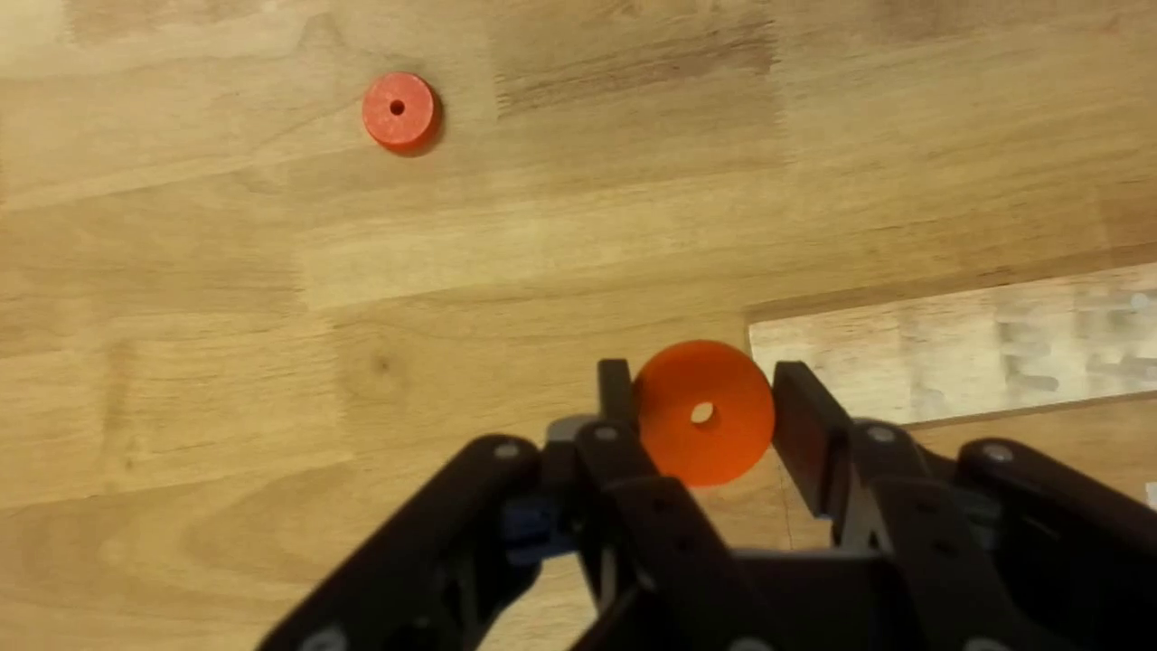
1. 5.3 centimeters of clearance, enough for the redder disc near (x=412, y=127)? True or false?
true
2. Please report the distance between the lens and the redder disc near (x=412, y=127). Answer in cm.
31.6
